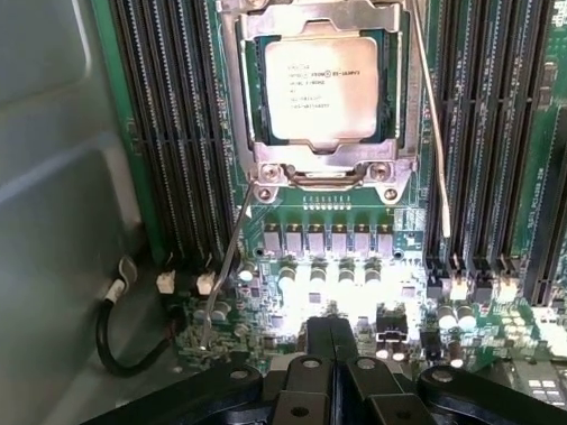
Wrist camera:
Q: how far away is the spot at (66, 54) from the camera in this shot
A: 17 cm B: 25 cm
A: A
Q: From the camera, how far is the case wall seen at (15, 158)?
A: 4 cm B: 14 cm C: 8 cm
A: B
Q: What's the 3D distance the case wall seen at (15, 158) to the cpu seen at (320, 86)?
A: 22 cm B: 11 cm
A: B
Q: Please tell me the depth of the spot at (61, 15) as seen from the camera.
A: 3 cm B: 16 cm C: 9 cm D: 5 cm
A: B
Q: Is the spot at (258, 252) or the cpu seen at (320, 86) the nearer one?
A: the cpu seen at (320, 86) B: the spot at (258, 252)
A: A
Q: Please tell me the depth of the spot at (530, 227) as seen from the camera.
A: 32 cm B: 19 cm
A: B
